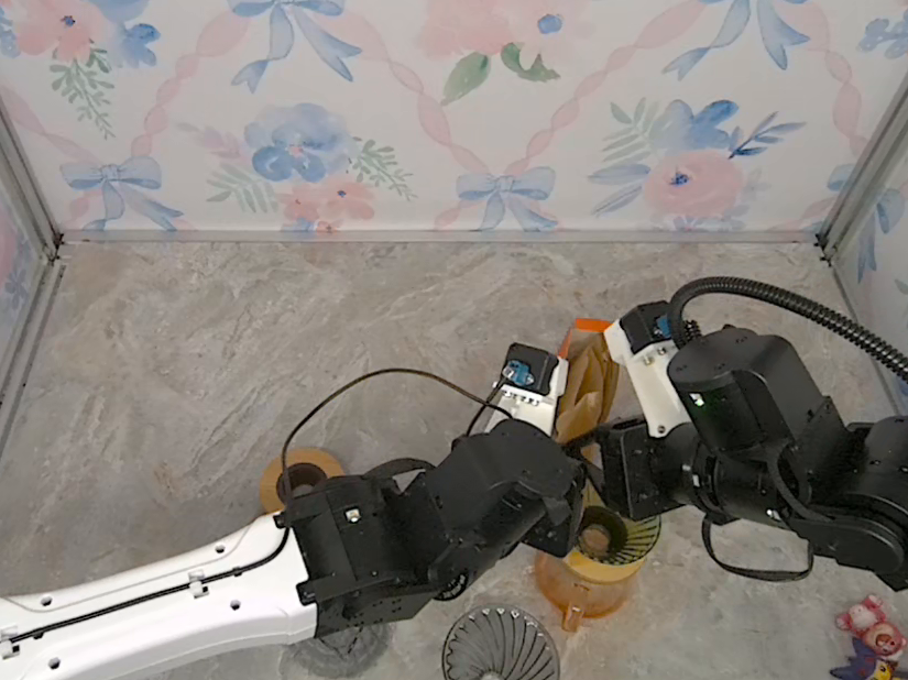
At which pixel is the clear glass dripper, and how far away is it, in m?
(504, 668), 0.823 m
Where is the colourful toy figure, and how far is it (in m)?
(872, 667), 0.821 m
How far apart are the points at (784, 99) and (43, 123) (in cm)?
101.2
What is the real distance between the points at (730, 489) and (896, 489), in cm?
10.5
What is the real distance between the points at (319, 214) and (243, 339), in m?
0.25
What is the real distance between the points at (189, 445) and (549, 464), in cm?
63.3
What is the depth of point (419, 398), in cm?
106.4
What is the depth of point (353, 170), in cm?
120.5
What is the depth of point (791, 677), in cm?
84.6
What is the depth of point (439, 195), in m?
1.23
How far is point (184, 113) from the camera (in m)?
1.11
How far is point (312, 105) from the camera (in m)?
1.12
